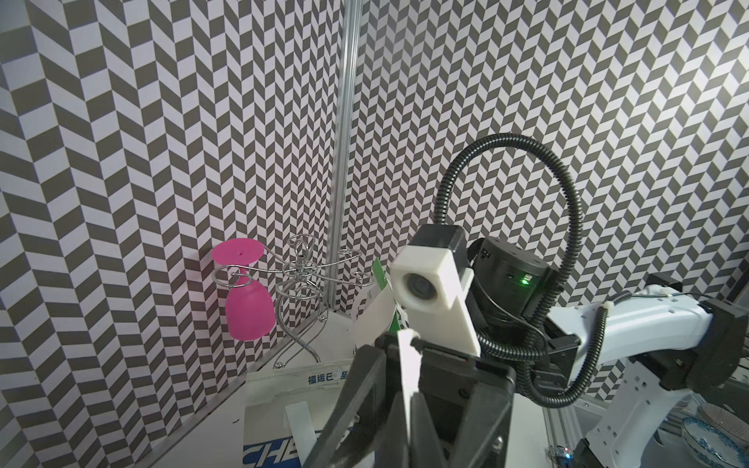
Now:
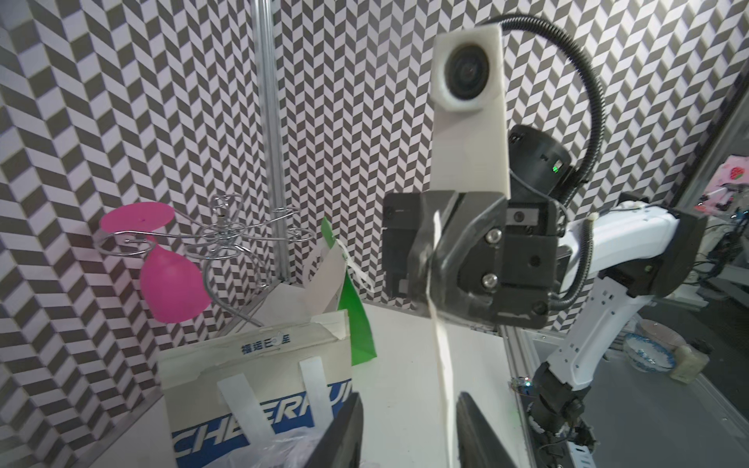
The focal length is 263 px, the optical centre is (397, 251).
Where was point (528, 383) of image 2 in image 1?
[567, 454]
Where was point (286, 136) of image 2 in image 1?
[351, 182]
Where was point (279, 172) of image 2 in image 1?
[340, 211]
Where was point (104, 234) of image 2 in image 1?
[207, 260]
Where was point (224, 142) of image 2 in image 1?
[302, 187]
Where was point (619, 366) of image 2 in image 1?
[676, 454]
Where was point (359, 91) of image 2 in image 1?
[420, 149]
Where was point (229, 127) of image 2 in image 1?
[308, 174]
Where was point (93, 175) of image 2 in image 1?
[210, 214]
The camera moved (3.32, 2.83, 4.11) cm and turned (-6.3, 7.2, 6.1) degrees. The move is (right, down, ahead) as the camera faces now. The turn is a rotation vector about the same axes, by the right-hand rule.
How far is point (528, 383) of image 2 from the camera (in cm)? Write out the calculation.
Same point in image 1: (567, 454)
Lens distortion: small, but non-square pixels can throw off triangulation
Depth by eye ≈ 61.5 cm
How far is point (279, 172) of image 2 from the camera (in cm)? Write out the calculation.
Same point in image 1: (340, 211)
Lens distortion: small
Corrected for the turn = (340, 211) rotated by (6.3, -7.2, -6.1) degrees = (297, 187)
Shift in x = 297 - 279 = 18 px
Pixels from centre = 297 - 397 = -100 px
Depth = (focal length · move right - pixels from centre · move ahead) / shift = (263 · 3.32 - (-100) · 4.11) / 18 = (873.16 - (-411)) / 18 = 1284.16 / 18 = 71.3 cm
